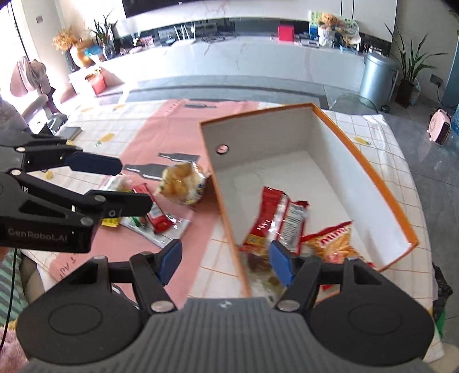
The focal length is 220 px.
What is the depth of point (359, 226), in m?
0.307
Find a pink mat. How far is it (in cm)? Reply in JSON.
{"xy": [161, 138], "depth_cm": 51.7}
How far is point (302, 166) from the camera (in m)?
0.416
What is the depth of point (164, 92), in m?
1.614
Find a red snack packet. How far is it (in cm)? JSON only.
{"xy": [272, 221], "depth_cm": 33.0}
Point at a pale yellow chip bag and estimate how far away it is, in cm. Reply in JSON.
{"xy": [184, 184], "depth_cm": 35.0}
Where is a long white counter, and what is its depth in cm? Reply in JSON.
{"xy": [229, 54], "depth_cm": 148.6}
